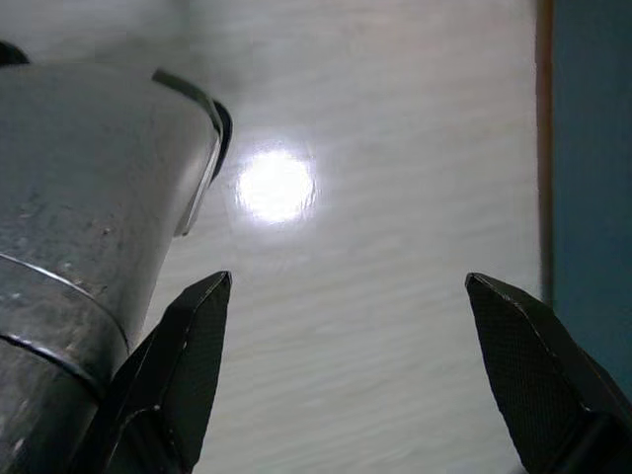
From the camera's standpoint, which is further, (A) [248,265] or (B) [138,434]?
(A) [248,265]

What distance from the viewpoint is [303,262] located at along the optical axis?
60.7cm

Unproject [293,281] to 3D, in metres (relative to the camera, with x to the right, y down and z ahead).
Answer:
(-0.034, 0.076, 0.613)

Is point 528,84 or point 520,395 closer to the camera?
point 520,395

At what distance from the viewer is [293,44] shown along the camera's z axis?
53.1cm

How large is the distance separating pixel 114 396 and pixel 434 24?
2.020 ft

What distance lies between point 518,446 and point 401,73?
55.4cm

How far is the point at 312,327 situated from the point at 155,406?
595 millimetres

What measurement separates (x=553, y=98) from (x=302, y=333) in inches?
20.94

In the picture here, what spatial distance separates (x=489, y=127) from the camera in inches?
23.83

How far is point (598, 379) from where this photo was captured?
6.9 centimetres

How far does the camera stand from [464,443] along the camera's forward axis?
82.3 cm

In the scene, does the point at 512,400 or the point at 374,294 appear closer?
the point at 512,400

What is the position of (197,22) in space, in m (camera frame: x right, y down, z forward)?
(-0.150, -0.267, 0.506)

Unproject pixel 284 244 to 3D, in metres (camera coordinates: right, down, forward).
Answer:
(-0.046, 0.018, 0.594)

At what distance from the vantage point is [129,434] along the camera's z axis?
6.3 centimetres

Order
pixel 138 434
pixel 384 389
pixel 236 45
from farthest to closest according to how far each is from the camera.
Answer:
pixel 384 389 > pixel 236 45 > pixel 138 434

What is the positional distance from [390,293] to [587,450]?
59.6 cm

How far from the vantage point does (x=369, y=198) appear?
60.1cm

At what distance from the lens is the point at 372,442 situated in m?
0.781

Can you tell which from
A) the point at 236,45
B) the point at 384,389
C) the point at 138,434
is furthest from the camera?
the point at 384,389

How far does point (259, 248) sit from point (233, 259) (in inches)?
1.59

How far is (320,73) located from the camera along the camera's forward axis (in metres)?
0.544
